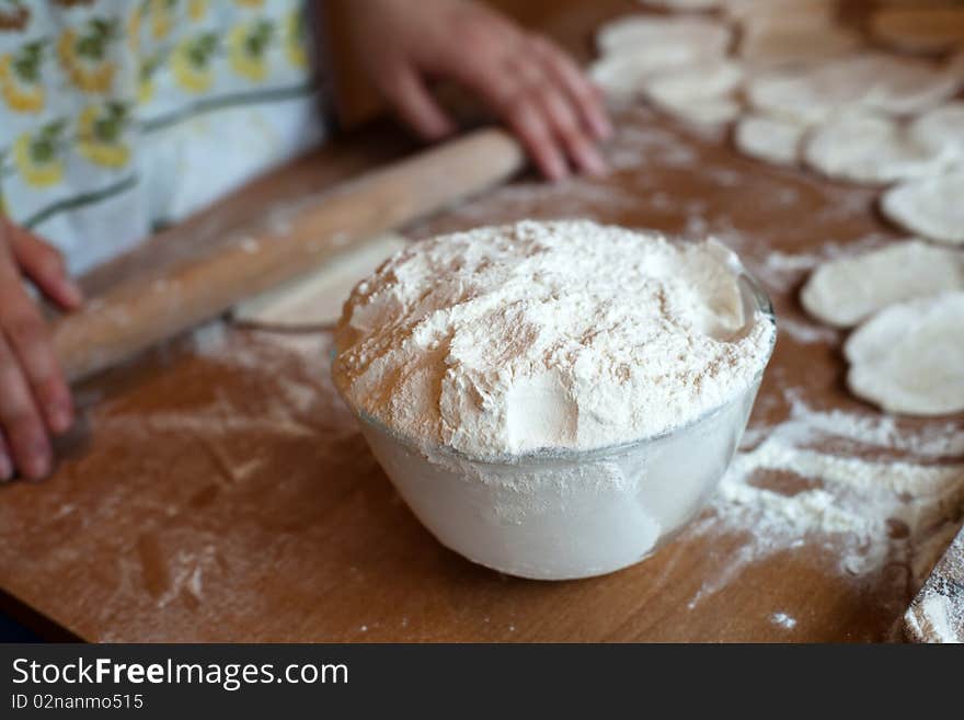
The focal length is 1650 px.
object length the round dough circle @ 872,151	3.8 inches.
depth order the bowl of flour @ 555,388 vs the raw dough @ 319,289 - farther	The raw dough.
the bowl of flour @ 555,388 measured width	7.3 inches.
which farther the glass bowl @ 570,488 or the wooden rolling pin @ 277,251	The wooden rolling pin.
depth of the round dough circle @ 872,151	43.2 inches.
